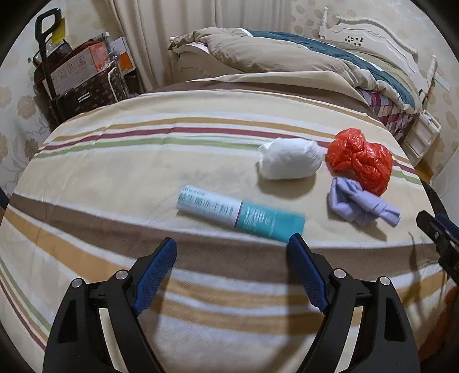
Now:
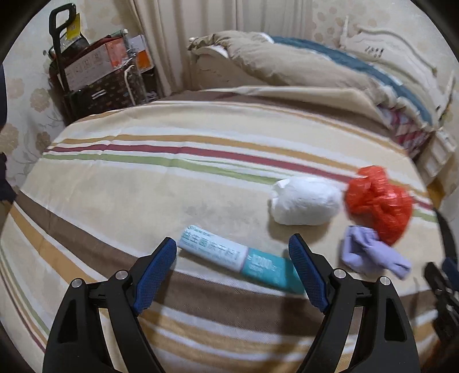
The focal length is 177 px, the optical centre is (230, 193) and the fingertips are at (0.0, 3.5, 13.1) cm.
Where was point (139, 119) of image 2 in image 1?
[130, 110]
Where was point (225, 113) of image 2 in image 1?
[211, 97]
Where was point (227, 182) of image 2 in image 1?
[217, 151]
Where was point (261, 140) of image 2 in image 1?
[245, 117]
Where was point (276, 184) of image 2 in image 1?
[261, 146]
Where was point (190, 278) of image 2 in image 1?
[189, 236]
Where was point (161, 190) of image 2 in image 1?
[156, 164]
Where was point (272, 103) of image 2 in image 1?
[253, 88]
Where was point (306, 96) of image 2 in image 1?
[285, 79]
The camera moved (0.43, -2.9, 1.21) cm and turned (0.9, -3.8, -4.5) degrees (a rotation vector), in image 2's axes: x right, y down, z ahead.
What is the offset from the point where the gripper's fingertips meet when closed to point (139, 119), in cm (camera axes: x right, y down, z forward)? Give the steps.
Match in image 1: (130, 110)
Lens distortion: too large to triangulate
Estimated depth ≈ 23.7 cm
Right of the camera ≈ -14.5 cm
Down from the camera ≈ -11.7 cm
Offset = (right, down, depth) − fingertips = (-14.5, -11.7, 23.7) − (0.0, 3.5, 13.1) = (-14.5, -15.2, 10.6) cm
Between the fingers? no
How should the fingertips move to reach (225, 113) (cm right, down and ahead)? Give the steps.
Match in image 1: (211, 97)
Lens distortion: too large to triangulate
Estimated depth ≈ 22.8 cm
Right of the camera ≈ -0.7 cm
Down from the camera ≈ -11.1 cm
Offset = (right, down, depth) − fingertips = (-0.7, -11.1, 22.8) − (0.0, 3.5, 13.1) = (-0.7, -14.6, 9.7) cm
Between the fingers? no
